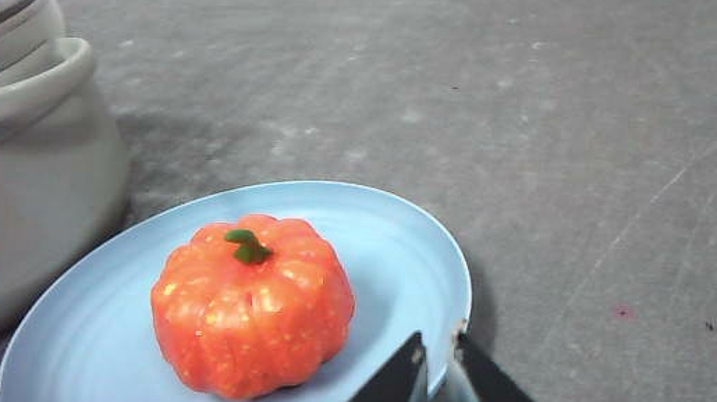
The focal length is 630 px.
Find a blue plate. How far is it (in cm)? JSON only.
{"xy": [78, 366], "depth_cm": 28.1}
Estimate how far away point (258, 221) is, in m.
0.272
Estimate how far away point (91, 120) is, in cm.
31.4
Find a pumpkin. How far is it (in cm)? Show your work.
Location: (255, 306)
Edges: (156, 336), (346, 273)
Span in pixels = sqrt((346 - 156)^2 + (336 - 273)^2) = 200 px
Actual span ≈ 7.7 cm
Distance from the camera = focal length * actual span / span in pixels = 630 * 7.7 / 200 = 24.3 cm
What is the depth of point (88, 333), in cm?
29.5
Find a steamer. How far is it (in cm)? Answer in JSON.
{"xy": [38, 159], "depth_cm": 28.1}
